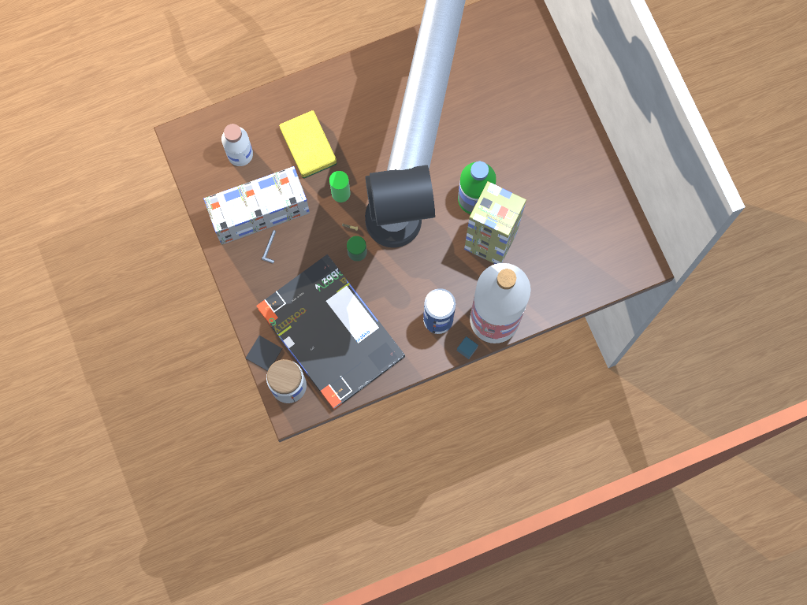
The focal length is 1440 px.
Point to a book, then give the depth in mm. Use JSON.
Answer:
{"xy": [330, 332], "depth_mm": 2521}

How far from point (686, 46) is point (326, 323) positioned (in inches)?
60.44

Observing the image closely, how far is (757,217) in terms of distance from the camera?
351.4cm

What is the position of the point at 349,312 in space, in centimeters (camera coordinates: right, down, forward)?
(-9.5, 1.7, 252.9)

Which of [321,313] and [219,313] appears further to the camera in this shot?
[219,313]

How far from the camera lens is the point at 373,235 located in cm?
255.8

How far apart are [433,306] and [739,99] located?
4.888 feet

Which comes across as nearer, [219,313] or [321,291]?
[321,291]

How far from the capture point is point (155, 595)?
3318mm

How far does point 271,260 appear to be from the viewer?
2.57 metres

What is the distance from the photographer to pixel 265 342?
8.338 ft

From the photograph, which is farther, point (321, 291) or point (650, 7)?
point (650, 7)

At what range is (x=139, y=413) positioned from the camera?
3410 millimetres

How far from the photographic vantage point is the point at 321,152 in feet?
8.51

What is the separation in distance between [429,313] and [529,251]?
0.27m

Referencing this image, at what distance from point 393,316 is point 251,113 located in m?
0.46

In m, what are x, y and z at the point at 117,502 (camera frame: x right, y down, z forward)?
(-0.670, 0.469, 3.364)

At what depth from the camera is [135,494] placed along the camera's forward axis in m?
3.37

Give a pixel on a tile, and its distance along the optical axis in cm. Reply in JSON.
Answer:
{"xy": [263, 353], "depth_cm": 253.7}
